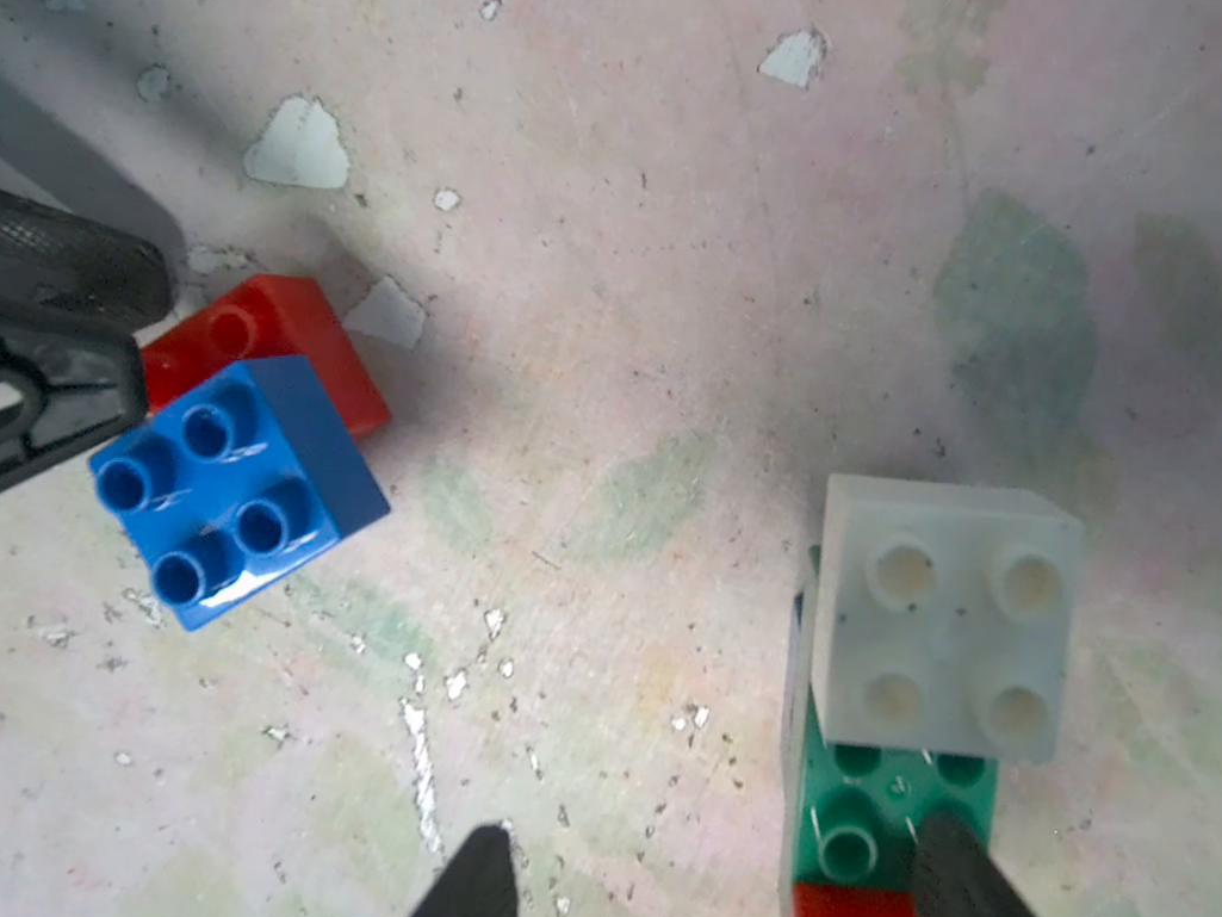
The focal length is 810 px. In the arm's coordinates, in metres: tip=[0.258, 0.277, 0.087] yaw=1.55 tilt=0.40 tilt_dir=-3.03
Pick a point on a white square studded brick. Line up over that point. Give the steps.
White square studded brick: at (943, 605)
Going straight down, the gripper lands at: (720, 622)
Error right in the image: about 0.032 m
Error up in the image: about 0.024 m
Image right, in the arm's axes = (cos(yaw), sin(yaw)) = (cos(1.55), sin(1.55)) = (0.021, 1.000)
Image up, in the arm's axes = (-sin(yaw), cos(yaw)) = (-1.000, 0.021)
Move = error right * image right + error up * image up = 0.032 * (0.021, 1.000) + 0.024 * (-1.000, 0.021) = (-0.023, 0.033) m
Target = tip + move = (0.258, 0.277) + (-0.023, 0.033) = (0.235, 0.310) m
Distance to move = sqrt((-0.023)^2 + 0.033^2) = 0.040 m
Already lined up (within 0.02 m)? 0.040 >= 0.02, so no
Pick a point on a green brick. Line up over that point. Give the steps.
Green brick: at (872, 794)
Going straight down, the gripper lands at: (720, 622)
Error right in the image: about 0.026 m
Error up in the image: about -0.012 m
Image right, in the arm's axes = (cos(yaw), sin(yaw)) = (cos(1.55), sin(1.55)) = (0.021, 1.000)
Image up, in the arm's axes = (-sin(yaw), cos(yaw)) = (-1.000, 0.021)
Move = error right * image right + error up * image up = 0.026 * (0.021, 1.000) + (-0.012) * (-1.000, 0.021) = (0.013, 0.026) m
Target = tip + move = (0.258, 0.277) + (0.013, 0.026) = (0.271, 0.303) m
Distance to move = sqrt(0.013^2 + 0.026^2) = 0.029 m
Already lined up (within 0.02 m)? 0.029 >= 0.02, so no
